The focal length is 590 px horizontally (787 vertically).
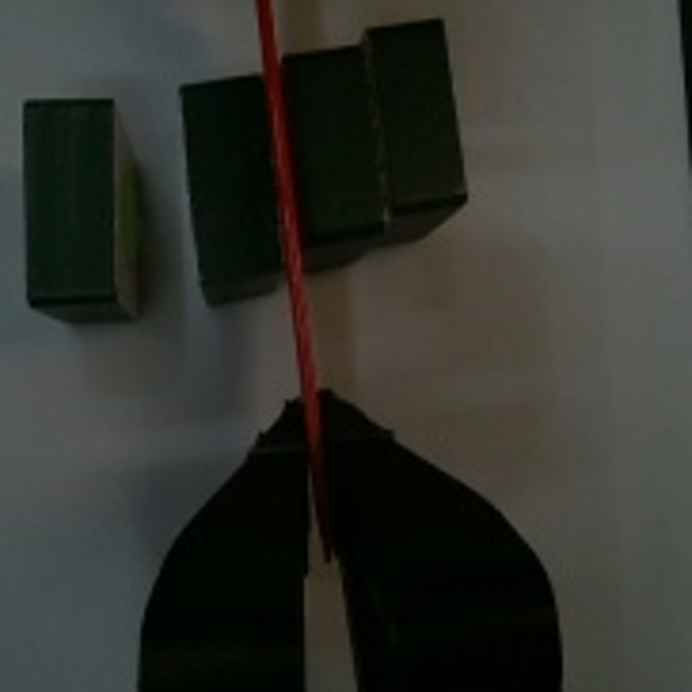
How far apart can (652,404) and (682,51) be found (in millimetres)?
83

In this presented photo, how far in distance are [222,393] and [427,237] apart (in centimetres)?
6.7

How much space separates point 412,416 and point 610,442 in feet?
0.201

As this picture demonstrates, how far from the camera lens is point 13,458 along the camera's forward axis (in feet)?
0.488

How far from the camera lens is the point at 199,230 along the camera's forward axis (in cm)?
12.6

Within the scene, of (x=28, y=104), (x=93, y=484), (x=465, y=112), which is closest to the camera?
(x=28, y=104)

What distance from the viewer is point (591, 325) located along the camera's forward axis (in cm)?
18.0

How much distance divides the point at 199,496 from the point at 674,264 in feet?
0.496

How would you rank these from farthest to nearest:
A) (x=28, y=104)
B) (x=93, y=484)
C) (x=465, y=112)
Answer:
(x=465, y=112), (x=93, y=484), (x=28, y=104)

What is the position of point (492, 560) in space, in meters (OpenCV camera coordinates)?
(0.019, 0.021, 0.078)

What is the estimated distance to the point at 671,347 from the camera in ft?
0.604

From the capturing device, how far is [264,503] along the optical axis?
0.094m

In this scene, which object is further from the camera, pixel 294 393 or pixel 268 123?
pixel 294 393

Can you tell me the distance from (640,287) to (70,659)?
0.182 metres

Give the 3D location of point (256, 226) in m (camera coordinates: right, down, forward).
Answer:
(-0.020, -0.020, 0.128)

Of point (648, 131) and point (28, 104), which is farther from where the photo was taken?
point (648, 131)

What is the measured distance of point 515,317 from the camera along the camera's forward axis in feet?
0.575

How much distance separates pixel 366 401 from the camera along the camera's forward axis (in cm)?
16.7

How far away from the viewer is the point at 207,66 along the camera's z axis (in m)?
0.161

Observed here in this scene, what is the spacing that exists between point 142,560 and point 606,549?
0.134 meters

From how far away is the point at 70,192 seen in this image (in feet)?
0.403

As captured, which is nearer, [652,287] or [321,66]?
[321,66]

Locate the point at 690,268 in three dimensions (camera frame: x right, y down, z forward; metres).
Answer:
(0.105, -0.018, 0.186)
